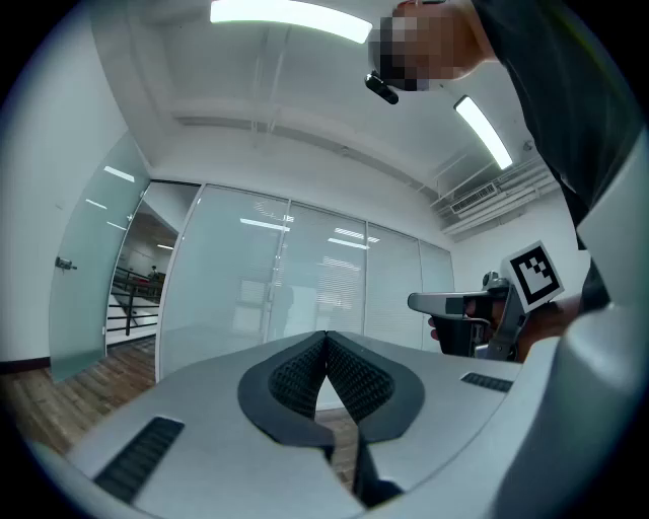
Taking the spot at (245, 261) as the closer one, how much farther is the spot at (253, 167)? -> approx. 0.9 feet
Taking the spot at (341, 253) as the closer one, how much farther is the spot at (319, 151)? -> approx. 1.1 feet
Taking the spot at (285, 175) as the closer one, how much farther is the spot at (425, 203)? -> approx. 3.4 feet
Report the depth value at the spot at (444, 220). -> approx. 9.9 feet
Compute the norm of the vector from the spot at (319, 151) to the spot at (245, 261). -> approx. 6.7 feet
